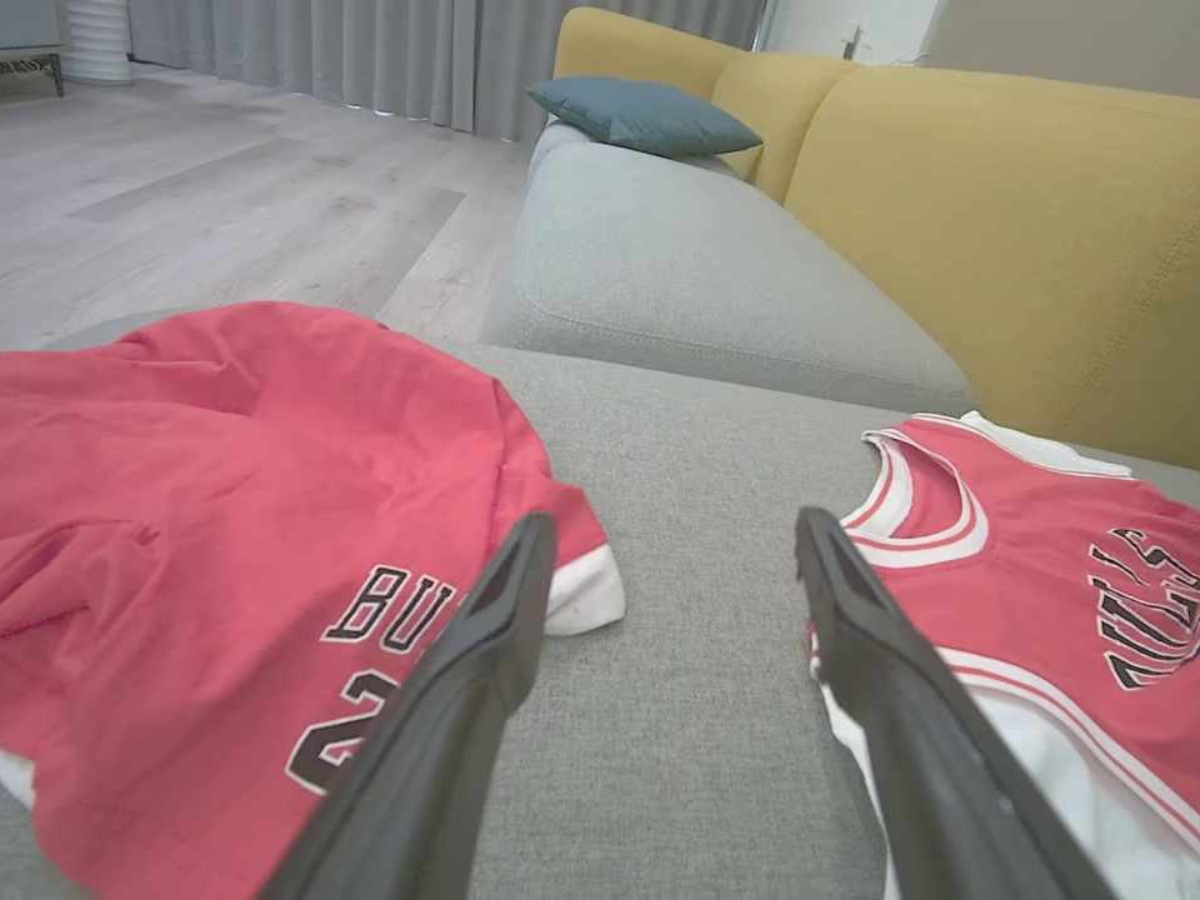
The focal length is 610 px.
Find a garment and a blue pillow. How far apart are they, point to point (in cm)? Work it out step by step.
Garment: at (201, 508), depth: about 18.3 cm
Blue pillow: at (646, 116), depth: about 149.9 cm
Offset in the image plane: about 90.8 cm
Depth offset = 149.9 - 18.3 = 131.6 cm
Total distance = sqrt(offset in the image plane^2 + depth offset^2) = sqrt(90.8^2 + 131.6^2) = 159.9 cm
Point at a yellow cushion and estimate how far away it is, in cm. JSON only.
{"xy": [1129, 241], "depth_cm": 59.7}
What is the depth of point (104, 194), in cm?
139.1
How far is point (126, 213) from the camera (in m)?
1.335
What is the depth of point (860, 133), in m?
1.187
